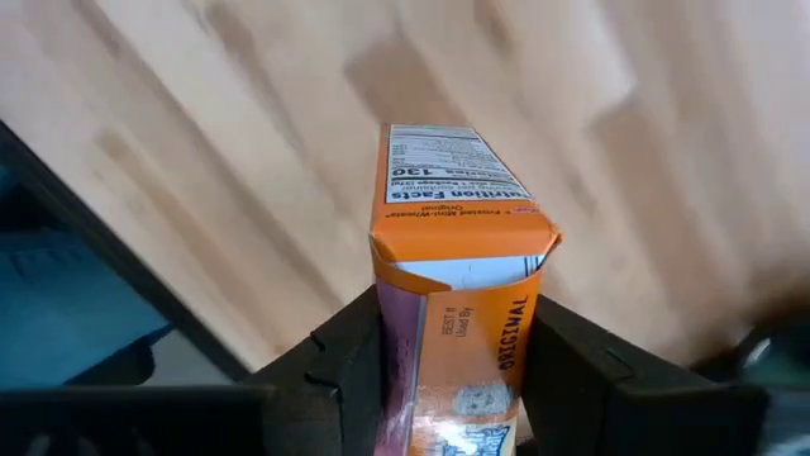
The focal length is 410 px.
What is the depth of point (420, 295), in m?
0.075
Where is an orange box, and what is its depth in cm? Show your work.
Pixel: (465, 236)
Edge pixels: (377, 290), (538, 290)
Span in pixels = 538 - 377 = 161 px
Actual span ≈ 3.1 cm
Depth = focal length × actual span / span in pixels = 410 × 3.1 / 161 = 7.9 cm
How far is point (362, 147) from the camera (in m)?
0.244
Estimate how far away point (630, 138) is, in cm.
23.8
